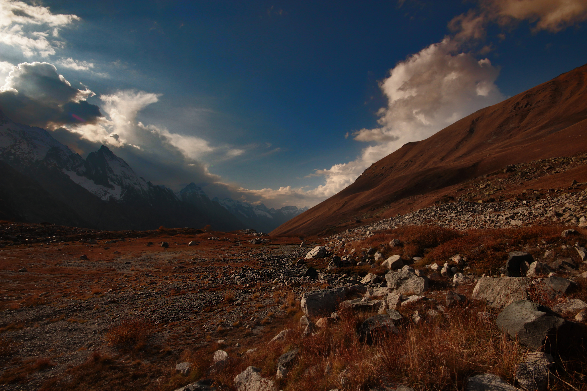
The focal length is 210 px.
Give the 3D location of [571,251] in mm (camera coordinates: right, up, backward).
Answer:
(11512, -2337, -8734)

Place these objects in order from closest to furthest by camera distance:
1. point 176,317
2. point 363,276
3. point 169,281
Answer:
point 176,317 < point 363,276 < point 169,281

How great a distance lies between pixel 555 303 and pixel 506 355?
321 centimetres

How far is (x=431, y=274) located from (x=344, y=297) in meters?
4.80

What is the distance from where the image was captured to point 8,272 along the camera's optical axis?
20.0m

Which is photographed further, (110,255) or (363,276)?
(110,255)

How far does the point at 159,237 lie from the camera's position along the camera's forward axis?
181 ft

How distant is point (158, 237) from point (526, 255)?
64549mm

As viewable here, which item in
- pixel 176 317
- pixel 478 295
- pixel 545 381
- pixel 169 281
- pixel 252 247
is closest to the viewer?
pixel 545 381

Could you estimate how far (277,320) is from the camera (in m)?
11.1

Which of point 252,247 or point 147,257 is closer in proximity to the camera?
point 147,257

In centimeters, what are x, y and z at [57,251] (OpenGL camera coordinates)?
(-3557, -846, -3177)

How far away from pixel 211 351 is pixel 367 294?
288 inches

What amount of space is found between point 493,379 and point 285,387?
4.38m

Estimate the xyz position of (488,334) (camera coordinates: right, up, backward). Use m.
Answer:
(4.43, -3.17, -4.79)

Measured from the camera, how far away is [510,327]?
4.55m

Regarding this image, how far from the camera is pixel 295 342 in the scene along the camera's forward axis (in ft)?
23.5

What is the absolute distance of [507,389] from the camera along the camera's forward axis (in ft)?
11.2

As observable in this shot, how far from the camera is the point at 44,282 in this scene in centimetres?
1784

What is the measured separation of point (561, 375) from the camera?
3.58 metres

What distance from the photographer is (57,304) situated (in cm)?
1358

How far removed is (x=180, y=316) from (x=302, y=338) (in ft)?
27.6
